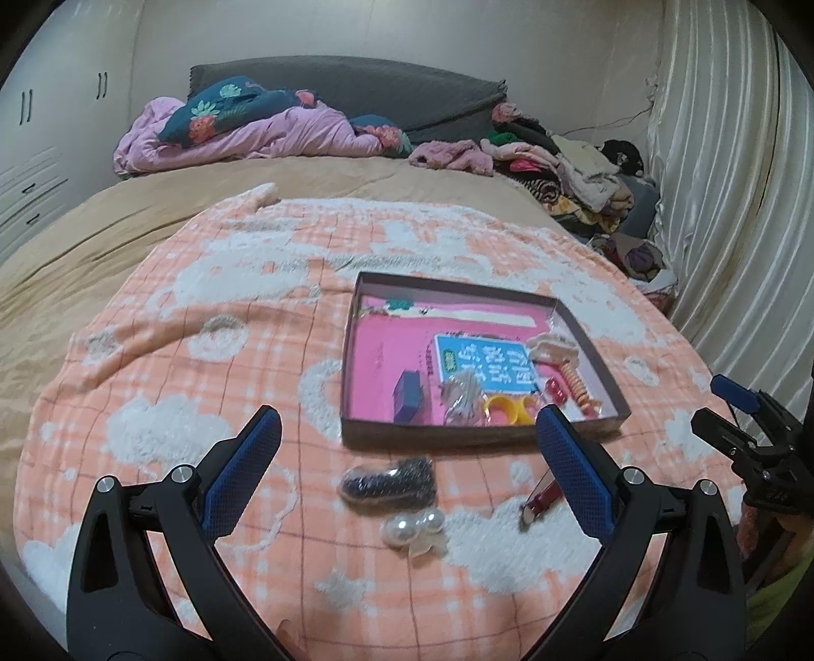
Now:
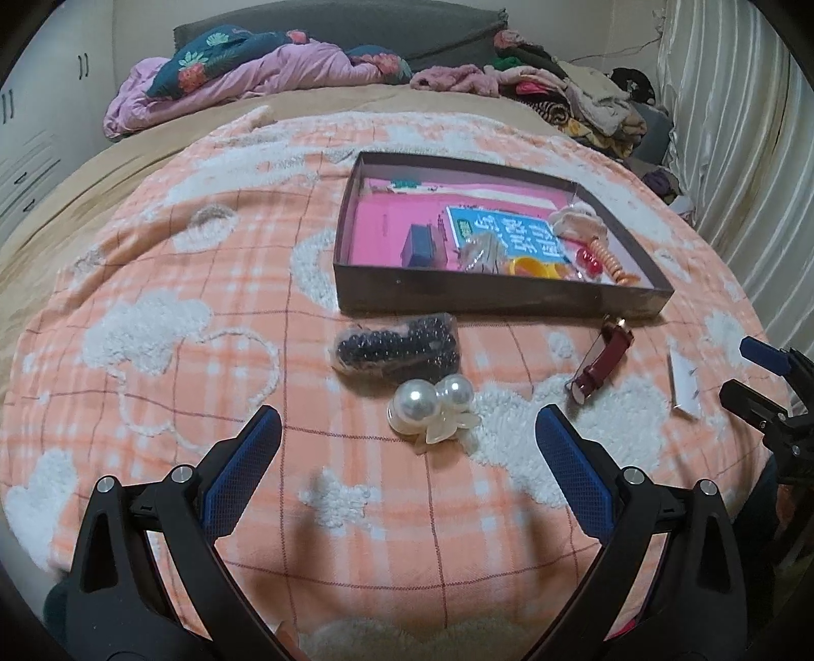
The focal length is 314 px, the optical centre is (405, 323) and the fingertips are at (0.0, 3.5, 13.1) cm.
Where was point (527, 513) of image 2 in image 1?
[482, 599]
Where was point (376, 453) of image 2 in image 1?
[371, 557]
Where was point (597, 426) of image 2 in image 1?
[544, 535]
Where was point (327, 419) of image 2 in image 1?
[334, 532]
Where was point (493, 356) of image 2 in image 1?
[462, 486]
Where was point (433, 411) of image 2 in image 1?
[414, 534]
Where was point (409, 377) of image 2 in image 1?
[397, 506]
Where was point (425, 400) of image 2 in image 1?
[409, 528]
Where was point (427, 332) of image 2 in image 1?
[412, 475]
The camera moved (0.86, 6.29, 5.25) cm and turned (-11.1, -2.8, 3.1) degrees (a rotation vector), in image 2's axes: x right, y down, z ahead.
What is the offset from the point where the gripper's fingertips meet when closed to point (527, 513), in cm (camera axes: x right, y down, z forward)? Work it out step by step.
Match in image 1: (482, 599)
Lens distortion: too large to triangulate
Depth ~ 13.8 cm
Right of the camera ~ 6.6 cm
Down from the camera ~ 10.3 cm
Offset = (right, down, depth) - fingertips = (6.6, 10.3, 13.8) - (0.0, 3.5, 13.1) = (6.6, 6.8, 0.7) cm
Between the fingers? no
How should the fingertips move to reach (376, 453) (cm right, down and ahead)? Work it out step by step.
Match in image 1: (371, 557)
Lens distortion: too large to triangulate
Depth ~ 15.4 cm
Right of the camera ~ -1.6 cm
Down from the camera ~ 6.8 cm
Offset = (right, down, depth) - fingertips = (-1.6, 6.8, 15.4) - (0.0, 3.5, 13.1) = (-1.6, 3.3, 2.3) cm
Between the fingers? no
